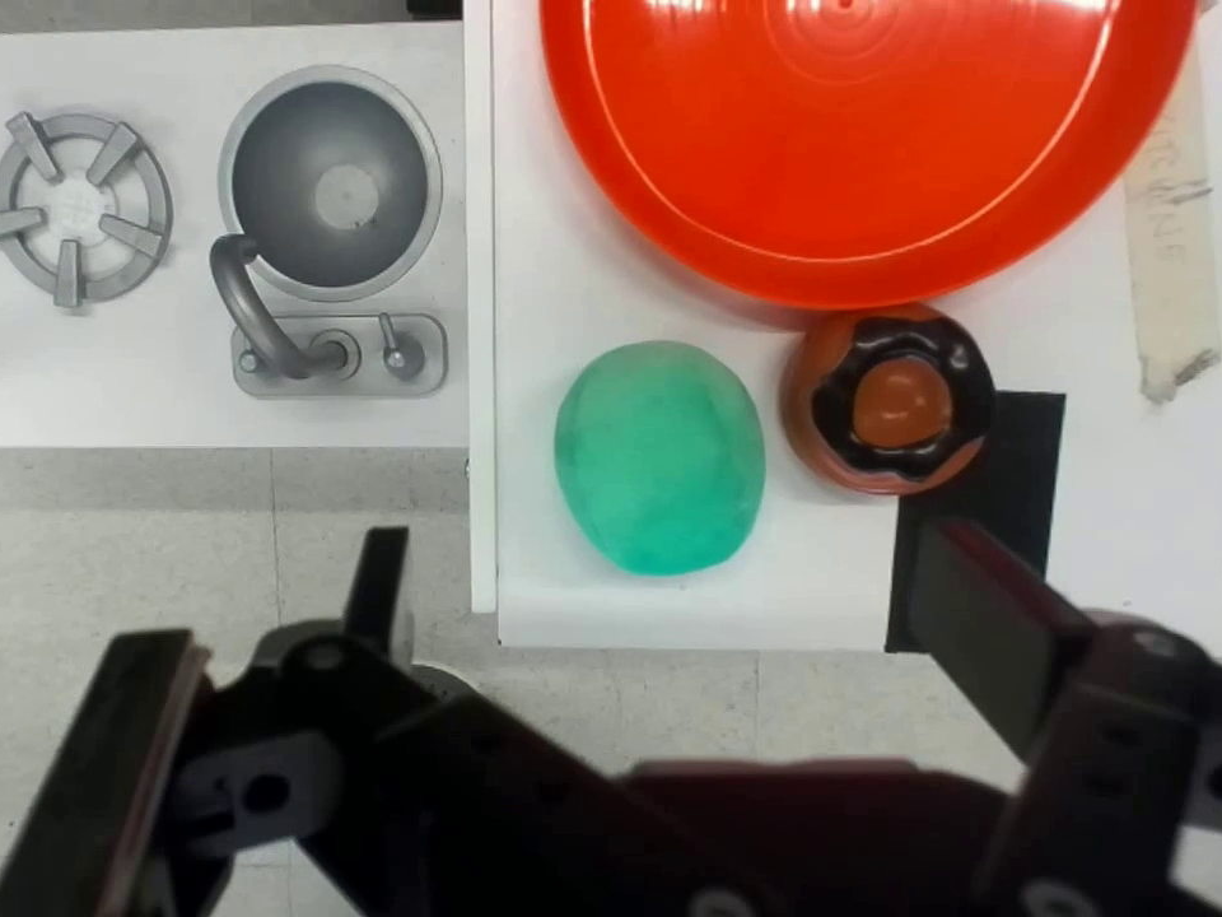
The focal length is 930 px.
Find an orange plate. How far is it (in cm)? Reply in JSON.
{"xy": [850, 154], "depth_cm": 28.6}
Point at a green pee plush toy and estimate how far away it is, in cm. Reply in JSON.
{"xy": [662, 455], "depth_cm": 25.6}
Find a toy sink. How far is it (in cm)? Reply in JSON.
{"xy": [334, 180], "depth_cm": 70.0}
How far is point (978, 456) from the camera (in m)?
0.302
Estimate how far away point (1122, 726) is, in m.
0.093
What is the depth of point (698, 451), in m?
0.255
